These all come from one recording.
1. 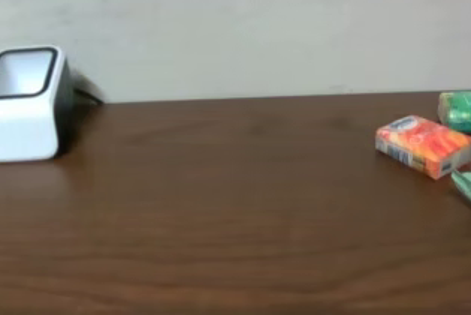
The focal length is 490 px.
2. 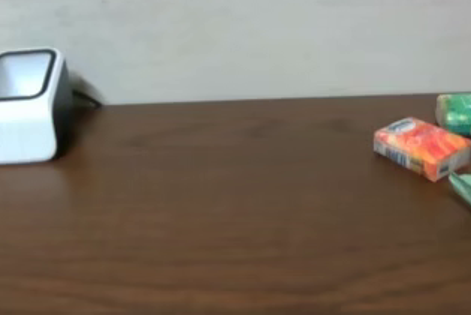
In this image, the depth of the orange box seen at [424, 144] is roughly 43 cm.
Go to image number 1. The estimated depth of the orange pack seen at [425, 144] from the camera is 43 cm.
